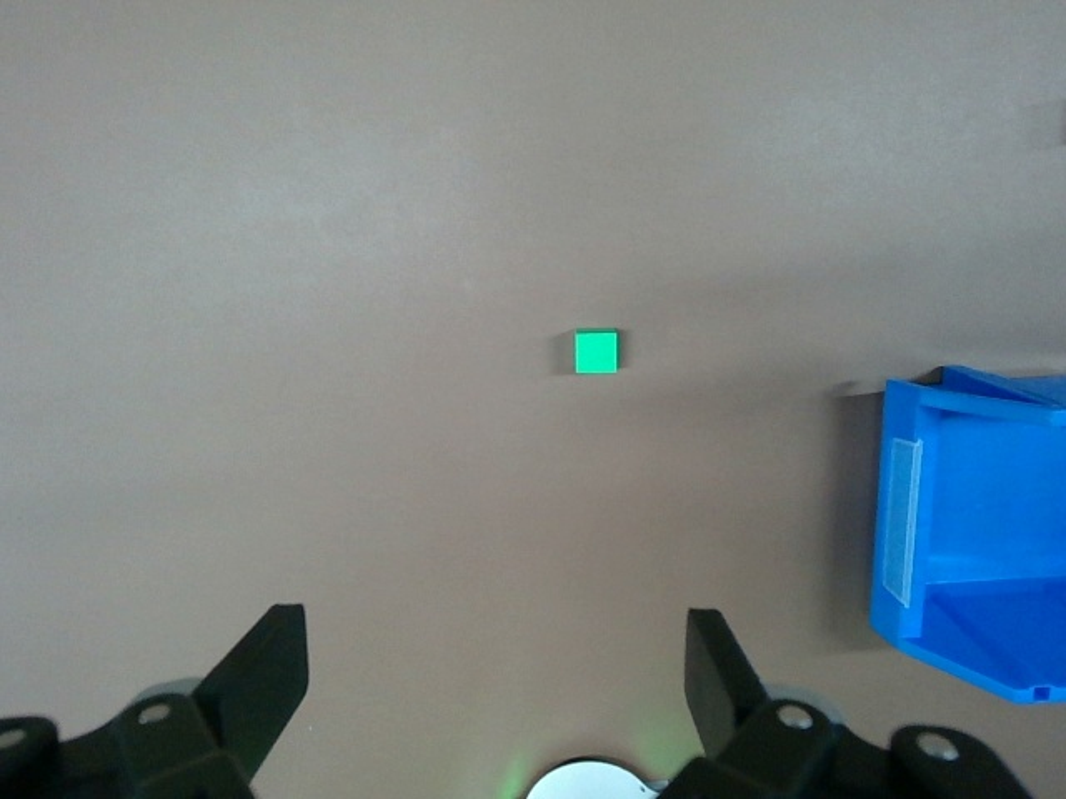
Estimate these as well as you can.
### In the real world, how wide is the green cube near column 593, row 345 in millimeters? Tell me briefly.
The green cube near column 593, row 345 is roughly 38 millimetres across.

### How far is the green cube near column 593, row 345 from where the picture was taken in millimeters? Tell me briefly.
The camera sees the green cube near column 593, row 345 at a depth of 568 millimetres.

